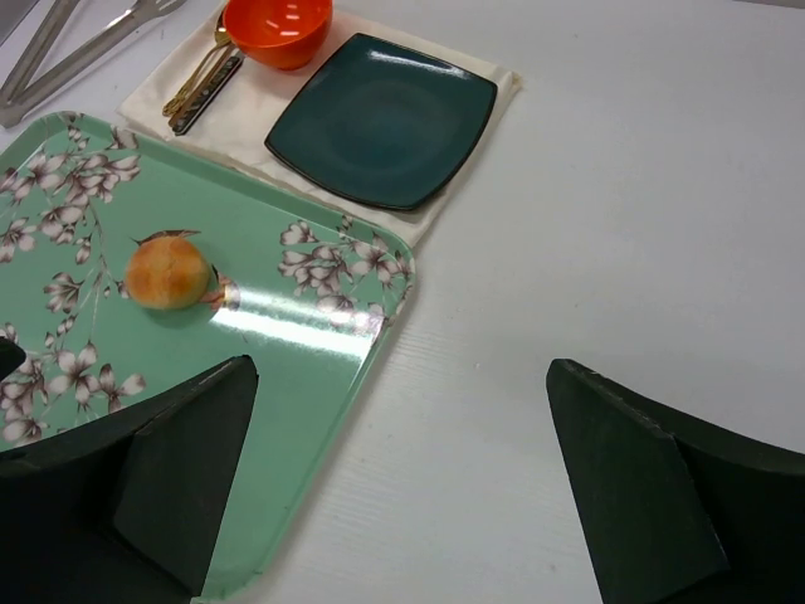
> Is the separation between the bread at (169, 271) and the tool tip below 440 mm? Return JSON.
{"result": true}
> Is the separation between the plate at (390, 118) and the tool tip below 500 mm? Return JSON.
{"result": true}
